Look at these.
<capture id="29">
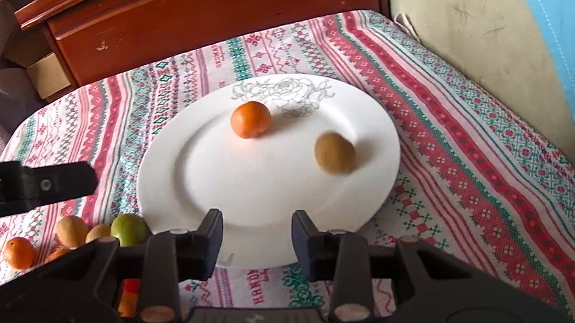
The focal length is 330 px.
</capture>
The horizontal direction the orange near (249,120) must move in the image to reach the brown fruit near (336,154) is right.
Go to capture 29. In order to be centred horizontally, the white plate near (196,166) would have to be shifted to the right.
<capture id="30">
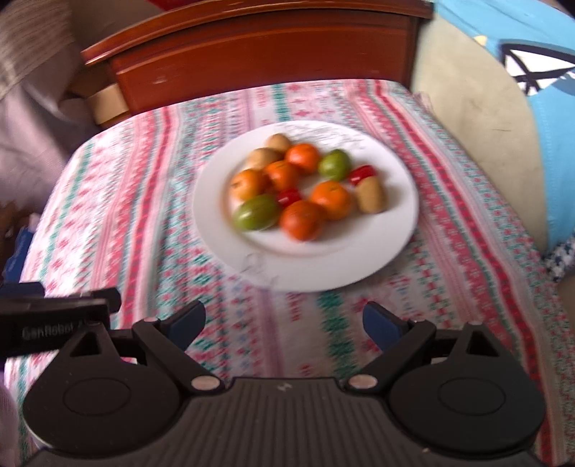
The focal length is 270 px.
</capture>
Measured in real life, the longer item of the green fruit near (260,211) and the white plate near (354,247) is the white plate.
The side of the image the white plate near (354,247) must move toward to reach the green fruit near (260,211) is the left.
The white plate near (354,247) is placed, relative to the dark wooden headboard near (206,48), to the right in this shot.
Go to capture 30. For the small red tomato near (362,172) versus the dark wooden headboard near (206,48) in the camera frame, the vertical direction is down.
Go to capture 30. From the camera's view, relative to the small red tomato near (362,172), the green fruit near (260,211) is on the left.
